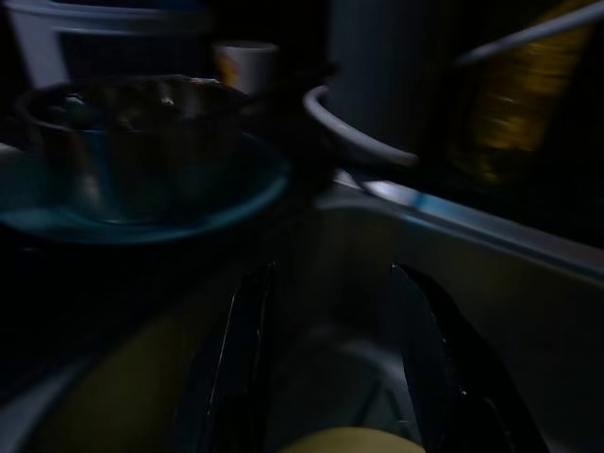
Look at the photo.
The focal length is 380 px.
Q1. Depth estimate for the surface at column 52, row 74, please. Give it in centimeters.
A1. Looks like 42.7 cm.

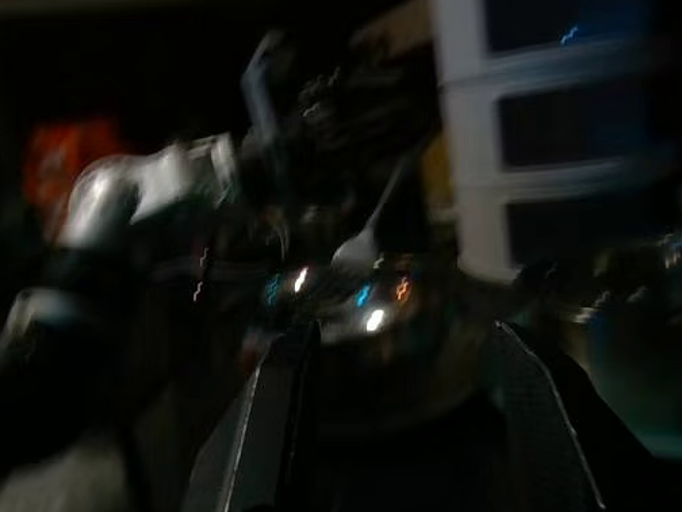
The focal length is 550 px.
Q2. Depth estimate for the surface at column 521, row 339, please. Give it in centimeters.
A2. Looks like 9.6 cm.

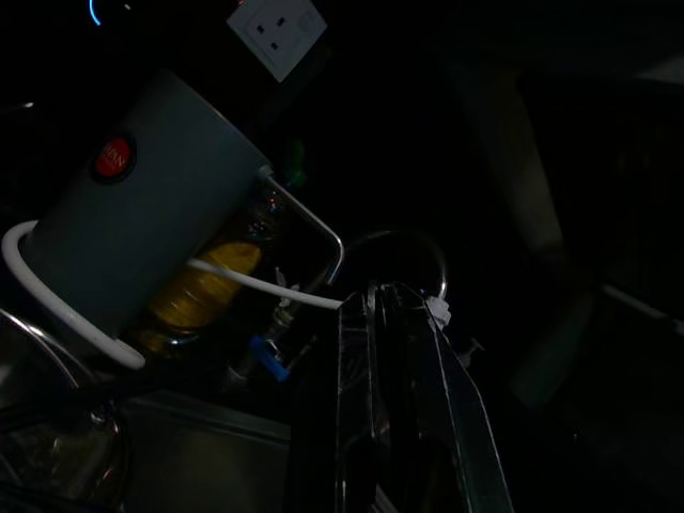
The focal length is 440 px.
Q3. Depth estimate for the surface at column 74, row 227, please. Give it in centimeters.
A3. Looks like 38.2 cm.

